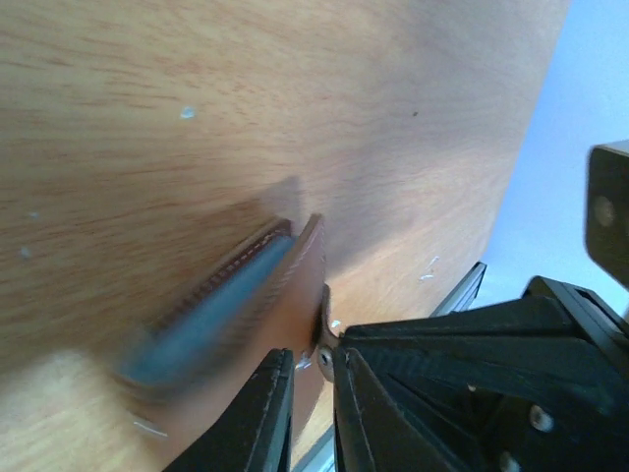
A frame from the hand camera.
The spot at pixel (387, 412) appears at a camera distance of 6.4 cm.
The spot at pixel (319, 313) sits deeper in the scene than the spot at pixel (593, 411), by 5.0 cm.
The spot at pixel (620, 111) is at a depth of 56.4 cm.
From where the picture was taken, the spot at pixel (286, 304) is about 13.1 cm away.
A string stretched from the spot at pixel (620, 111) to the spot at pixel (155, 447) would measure 71.9 cm.
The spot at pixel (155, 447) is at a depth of 11.6 cm.
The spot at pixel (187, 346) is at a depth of 10.9 cm.
